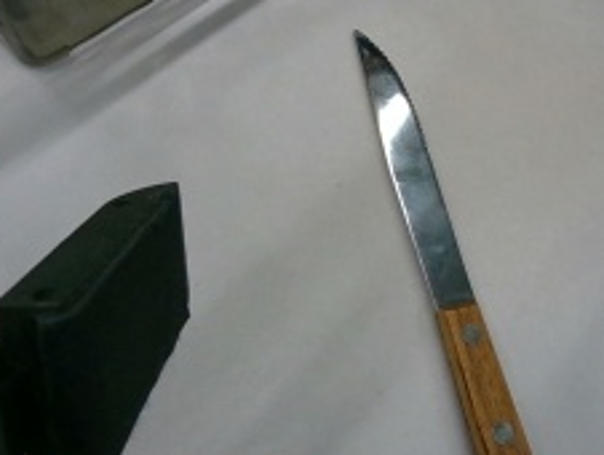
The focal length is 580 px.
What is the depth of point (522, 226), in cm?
19.7
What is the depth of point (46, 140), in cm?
18.8
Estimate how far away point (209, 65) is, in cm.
20.8
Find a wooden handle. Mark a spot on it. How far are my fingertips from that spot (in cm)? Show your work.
Where the fingertips would meet: at (404, 213), depth ≈ 11.4 cm
Wooden handle: at (503, 453), depth ≈ 15.5 cm
Ahead = object depth - fingertip depth = 15.5 - 11.4 = 4.1 cm
Right of the fingertips ≈ 3.0 cm
Down from the fingertips ≈ 6.7 cm
Distance = sqrt(ahead^2 + right^2 + down^2) = sqrt(4.1^2 + 3.0^2 + 6.7^2) = 8.4 cm
